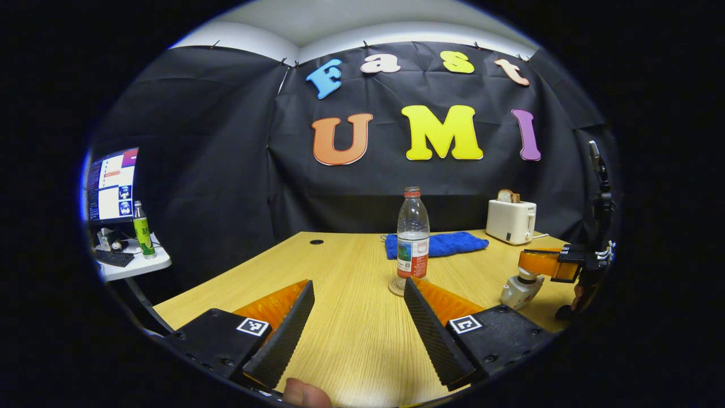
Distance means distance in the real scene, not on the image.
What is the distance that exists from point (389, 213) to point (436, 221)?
200 mm

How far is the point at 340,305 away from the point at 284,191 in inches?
28.04

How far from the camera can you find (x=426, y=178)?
0.69 meters

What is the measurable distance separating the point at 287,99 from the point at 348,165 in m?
0.61

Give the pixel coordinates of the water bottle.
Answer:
[413,238]

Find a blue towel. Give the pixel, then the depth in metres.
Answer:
(447, 243), 0.505 metres

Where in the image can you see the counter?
(351, 340)

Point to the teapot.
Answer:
(518, 290)

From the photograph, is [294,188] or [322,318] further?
[294,188]

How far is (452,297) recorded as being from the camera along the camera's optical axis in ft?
0.32

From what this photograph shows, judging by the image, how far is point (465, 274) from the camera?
0.33 m

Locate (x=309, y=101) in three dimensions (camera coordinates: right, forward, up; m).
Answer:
(-0.277, 0.779, 0.644)

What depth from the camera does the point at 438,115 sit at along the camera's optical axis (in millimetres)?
646

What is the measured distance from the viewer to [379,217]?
75.4cm

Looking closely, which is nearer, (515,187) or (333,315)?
(333,315)

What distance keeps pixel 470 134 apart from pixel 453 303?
81.4 cm

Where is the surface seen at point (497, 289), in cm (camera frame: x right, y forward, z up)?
(26.6, 24.7, -18.1)

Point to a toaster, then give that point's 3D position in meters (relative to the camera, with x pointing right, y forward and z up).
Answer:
(511, 221), at (0.505, 0.457, -0.050)

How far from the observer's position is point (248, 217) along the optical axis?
28.44 inches

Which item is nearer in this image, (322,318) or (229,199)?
(322,318)

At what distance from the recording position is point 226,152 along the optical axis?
0.60 metres

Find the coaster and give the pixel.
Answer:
[395, 288]

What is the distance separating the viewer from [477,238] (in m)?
0.50
